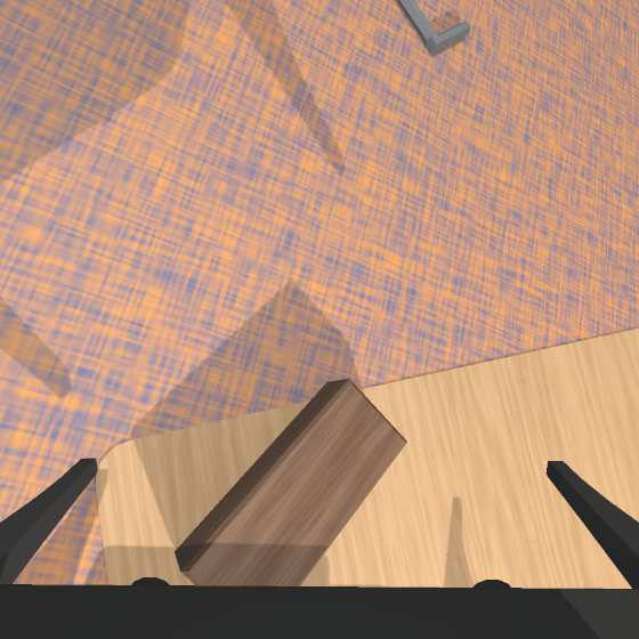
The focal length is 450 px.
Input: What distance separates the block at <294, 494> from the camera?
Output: 113 millimetres
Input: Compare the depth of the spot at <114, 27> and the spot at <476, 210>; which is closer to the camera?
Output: the spot at <114, 27>
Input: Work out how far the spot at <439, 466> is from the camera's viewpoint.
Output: 151 millimetres
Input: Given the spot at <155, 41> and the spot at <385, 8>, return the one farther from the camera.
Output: the spot at <385, 8>
